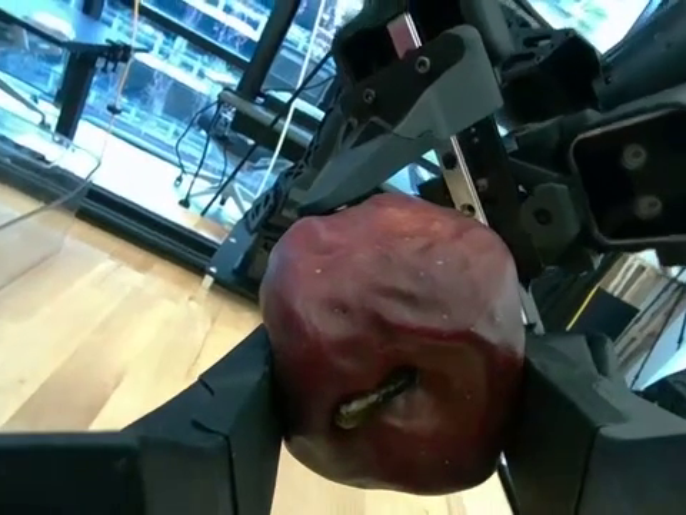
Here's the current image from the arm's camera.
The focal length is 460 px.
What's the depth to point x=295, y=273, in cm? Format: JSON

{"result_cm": 8.8}

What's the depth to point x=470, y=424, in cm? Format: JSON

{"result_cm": 8.3}

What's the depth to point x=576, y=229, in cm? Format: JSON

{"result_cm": 18.0}

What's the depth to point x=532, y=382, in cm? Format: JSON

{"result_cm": 8.1}

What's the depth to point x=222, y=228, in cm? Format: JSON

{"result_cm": 73.1}

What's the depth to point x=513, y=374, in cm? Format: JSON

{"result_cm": 8.3}

